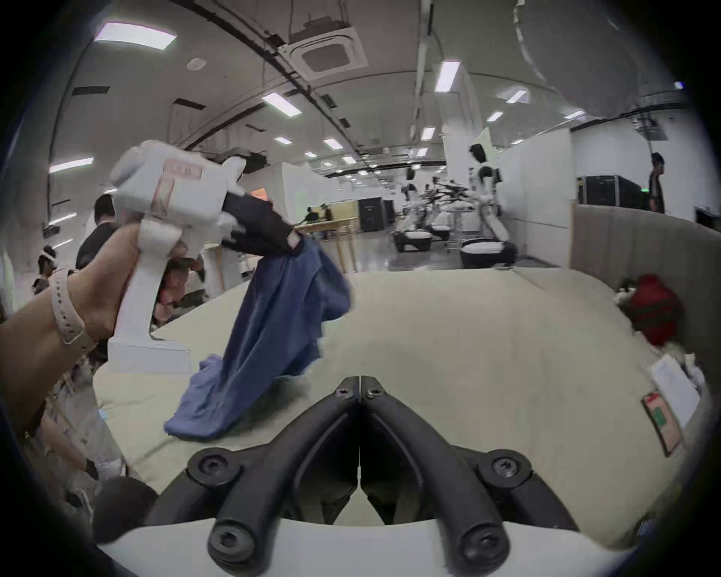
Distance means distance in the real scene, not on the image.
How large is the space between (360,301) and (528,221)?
3100mm

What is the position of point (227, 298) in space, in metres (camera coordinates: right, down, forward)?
(-0.733, 0.051, 1.022)

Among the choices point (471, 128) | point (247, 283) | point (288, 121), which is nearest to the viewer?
point (247, 283)

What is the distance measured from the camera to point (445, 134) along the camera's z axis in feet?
14.59

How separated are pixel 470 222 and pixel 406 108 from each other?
5.22 m

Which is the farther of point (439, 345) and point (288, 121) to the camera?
point (288, 121)

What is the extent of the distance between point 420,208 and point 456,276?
3098mm

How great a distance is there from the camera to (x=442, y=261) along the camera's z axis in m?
2.98

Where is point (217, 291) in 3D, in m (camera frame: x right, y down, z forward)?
(-1.815, 0.033, 2.324)

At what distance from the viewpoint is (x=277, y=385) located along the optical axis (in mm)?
381

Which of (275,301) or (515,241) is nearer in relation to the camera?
(275,301)

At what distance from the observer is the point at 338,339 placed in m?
0.54

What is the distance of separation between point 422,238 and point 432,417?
361.3cm

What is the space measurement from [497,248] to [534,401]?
2.28 metres

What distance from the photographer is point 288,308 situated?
0.957 feet

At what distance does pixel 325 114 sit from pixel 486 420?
20.478 ft

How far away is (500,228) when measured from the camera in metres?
2.08

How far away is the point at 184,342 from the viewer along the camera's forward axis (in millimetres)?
567

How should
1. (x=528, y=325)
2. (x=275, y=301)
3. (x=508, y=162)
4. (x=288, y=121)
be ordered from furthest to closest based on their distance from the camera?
(x=288, y=121) > (x=508, y=162) > (x=528, y=325) > (x=275, y=301)

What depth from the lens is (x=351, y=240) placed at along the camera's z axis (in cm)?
254.8

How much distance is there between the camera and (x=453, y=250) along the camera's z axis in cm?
356.4

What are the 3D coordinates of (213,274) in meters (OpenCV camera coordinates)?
(-1.841, -0.175, 2.256)

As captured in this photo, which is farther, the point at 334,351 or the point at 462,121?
the point at 462,121
